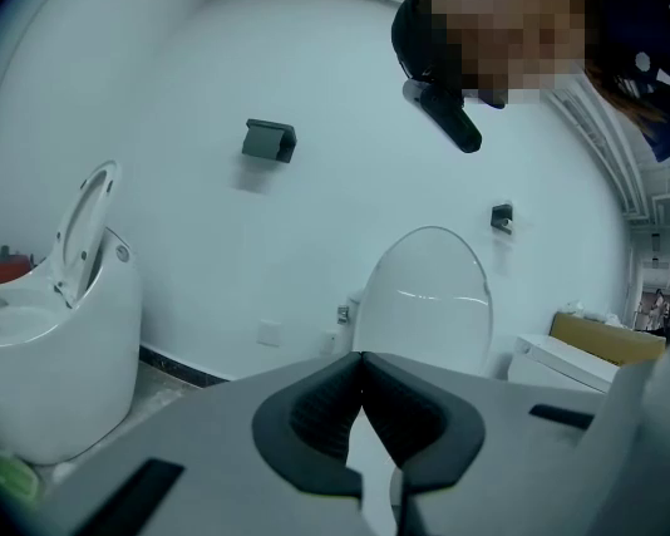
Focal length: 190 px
Of the raised toilet lid at (427,300) and pixel (228,384), which has the smaller depth?
A: pixel (228,384) B: the raised toilet lid at (427,300)
Answer:
A
Range to pixel (478,279)?
A: 0.152 m B: 0.421 m C: 0.253 m
Answer:
B
depth of pixel (247,118)
A: 1.128 m B: 0.691 m
Answer:
B
Looking at this photo, what's the depth of pixel (240,421)?
A: 0.030 m B: 0.050 m C: 0.085 m
Answer:
B
